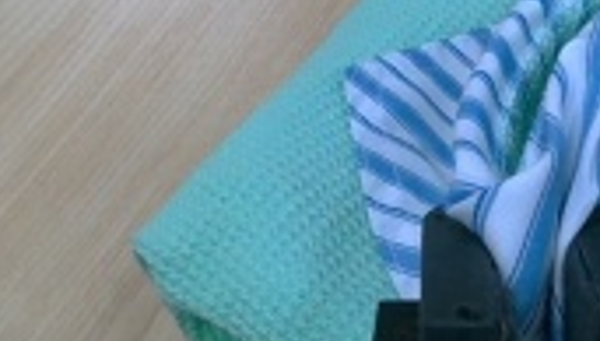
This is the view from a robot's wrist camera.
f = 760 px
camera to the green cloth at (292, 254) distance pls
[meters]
0.163
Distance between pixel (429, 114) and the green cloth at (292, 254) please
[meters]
0.046
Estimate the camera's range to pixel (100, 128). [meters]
0.213
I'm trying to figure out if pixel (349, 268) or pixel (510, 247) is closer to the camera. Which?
pixel (510, 247)
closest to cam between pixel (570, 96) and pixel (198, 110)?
pixel (570, 96)
